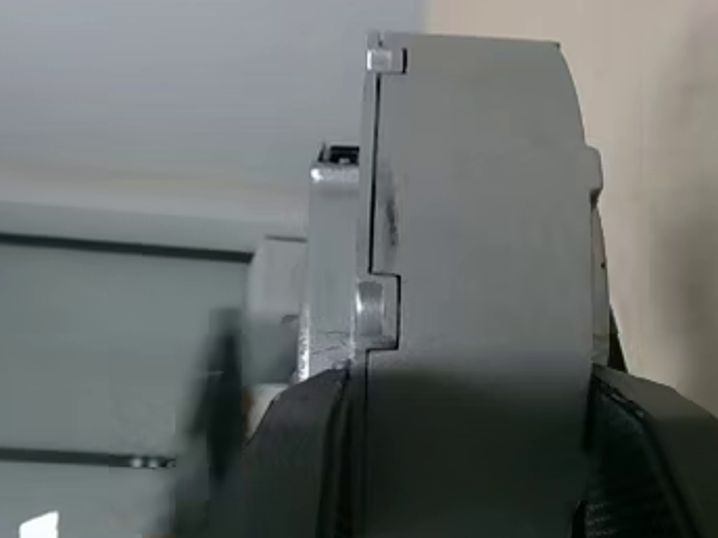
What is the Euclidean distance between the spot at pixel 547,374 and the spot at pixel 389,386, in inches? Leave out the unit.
0.7
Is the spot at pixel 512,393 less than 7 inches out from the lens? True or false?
true
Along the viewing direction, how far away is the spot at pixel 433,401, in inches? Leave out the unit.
3.5
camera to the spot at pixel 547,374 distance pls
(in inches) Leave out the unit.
3.5
